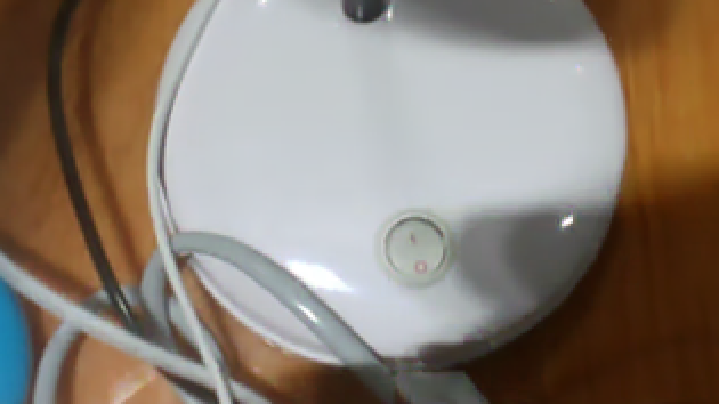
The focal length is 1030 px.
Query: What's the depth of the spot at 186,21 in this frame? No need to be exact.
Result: 31 centimeters.
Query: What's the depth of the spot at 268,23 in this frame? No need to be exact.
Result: 31 centimeters.
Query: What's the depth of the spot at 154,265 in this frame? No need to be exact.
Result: 30 centimeters.
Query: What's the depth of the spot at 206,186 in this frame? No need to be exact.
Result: 30 centimeters.
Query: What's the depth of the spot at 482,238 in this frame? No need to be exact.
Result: 30 centimeters.
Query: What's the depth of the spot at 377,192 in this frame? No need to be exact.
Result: 30 centimeters.
